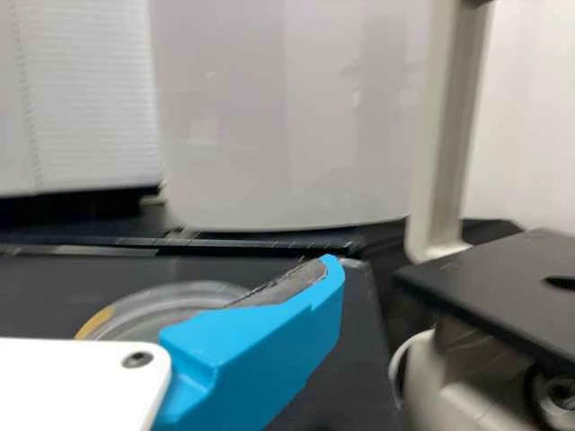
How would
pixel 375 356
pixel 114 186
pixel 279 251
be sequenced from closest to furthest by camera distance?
pixel 375 356 < pixel 279 251 < pixel 114 186

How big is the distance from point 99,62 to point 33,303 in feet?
1.069

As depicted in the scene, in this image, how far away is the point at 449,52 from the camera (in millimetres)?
290

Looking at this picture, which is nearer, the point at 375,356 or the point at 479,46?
the point at 375,356

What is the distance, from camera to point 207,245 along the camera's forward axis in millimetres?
425

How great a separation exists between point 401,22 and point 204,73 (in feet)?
0.629

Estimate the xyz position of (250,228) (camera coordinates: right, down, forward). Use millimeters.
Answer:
(-40, 15, 436)

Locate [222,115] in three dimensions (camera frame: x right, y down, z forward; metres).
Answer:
(-0.062, -0.095, 0.386)

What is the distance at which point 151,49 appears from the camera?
356 millimetres

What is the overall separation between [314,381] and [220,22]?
307mm

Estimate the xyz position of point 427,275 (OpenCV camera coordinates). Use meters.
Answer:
(0.091, 0.039, 0.264)

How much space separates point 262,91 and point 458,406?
30.3 centimetres

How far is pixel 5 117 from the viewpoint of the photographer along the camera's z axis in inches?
18.81

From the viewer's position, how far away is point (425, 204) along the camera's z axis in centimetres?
33.0

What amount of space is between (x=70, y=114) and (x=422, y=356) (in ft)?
1.586

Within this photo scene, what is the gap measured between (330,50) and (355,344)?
27.8cm

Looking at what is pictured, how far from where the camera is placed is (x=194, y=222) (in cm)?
42.1

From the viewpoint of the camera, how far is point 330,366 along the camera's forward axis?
20.3cm

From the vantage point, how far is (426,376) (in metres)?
0.295

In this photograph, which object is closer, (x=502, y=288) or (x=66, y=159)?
(x=502, y=288)

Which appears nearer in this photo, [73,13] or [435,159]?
[435,159]

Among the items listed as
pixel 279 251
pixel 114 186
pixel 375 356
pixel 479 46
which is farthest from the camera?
pixel 114 186

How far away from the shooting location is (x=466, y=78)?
11.81 inches
